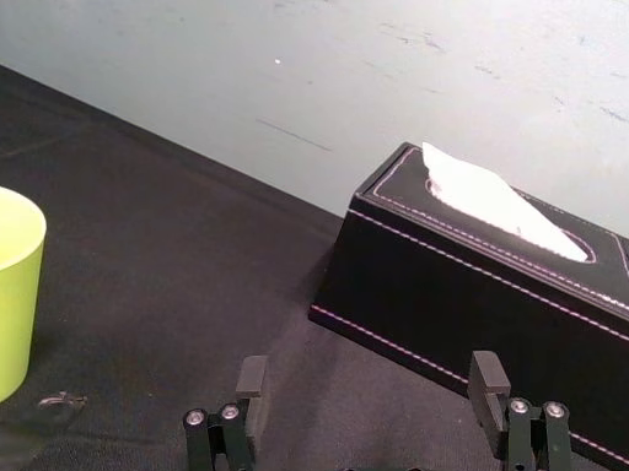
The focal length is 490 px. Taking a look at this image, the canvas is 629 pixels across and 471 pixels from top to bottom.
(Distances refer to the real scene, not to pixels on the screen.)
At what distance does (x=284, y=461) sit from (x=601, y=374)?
17.5 centimetres

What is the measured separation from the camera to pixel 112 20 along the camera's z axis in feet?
2.463

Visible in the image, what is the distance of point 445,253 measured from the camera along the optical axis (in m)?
0.257

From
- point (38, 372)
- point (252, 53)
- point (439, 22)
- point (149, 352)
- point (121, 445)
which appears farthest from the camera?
point (252, 53)

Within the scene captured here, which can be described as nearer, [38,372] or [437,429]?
[38,372]

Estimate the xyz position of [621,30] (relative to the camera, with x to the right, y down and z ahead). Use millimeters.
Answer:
(331, -222, 513)

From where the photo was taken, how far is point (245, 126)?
733mm

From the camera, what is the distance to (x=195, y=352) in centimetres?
26.7

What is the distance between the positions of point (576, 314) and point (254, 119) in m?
0.569

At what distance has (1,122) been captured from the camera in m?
0.417

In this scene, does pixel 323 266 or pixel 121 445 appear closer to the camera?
pixel 121 445

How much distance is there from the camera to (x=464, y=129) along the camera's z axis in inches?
24.19

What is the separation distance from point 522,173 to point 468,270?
0.408m

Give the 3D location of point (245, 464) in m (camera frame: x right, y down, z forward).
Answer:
(-0.021, 0.068, 0.142)

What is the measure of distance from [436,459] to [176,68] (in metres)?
0.671

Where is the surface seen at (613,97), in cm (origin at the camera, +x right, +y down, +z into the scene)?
(34.1, -15.8, 53.8)

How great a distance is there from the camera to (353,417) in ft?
0.842

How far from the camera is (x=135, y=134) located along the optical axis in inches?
18.24

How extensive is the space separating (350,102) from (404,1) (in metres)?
0.138

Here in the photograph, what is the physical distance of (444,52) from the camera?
0.590 m

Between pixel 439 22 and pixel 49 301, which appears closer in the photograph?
pixel 49 301

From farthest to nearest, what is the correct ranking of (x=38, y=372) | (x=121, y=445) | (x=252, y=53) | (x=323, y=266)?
(x=252, y=53)
(x=323, y=266)
(x=38, y=372)
(x=121, y=445)

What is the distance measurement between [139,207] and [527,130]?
1.514 feet
